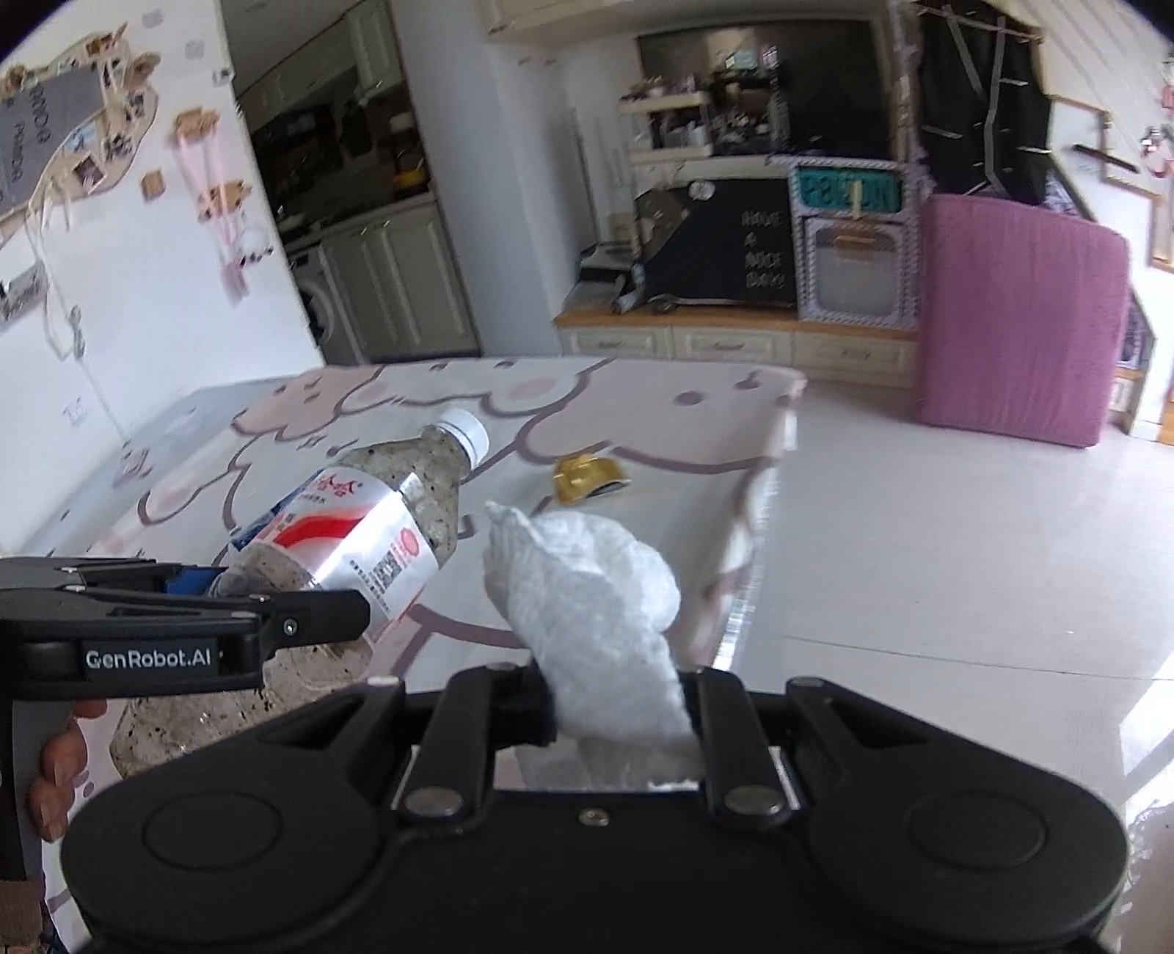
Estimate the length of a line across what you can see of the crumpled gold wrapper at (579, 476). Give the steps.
Actual size ≈ 4.8 cm
Opposite edges: (553, 486), (618, 463)
Apparent size = √((618 - 553)² + (486 - 463)²) = 69 px
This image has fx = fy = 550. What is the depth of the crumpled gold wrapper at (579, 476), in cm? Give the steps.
Distance = focal length · actual size / apparent size = 550 · 4.8 / 69 = 38.3 cm
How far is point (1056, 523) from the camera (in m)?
1.16
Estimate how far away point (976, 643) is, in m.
0.98
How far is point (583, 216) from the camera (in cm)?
224.3
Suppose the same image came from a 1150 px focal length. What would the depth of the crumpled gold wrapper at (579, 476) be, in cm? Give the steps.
Distance = focal length · actual size / apparent size = 1150 · 4.8 / 69 = 80.0 cm
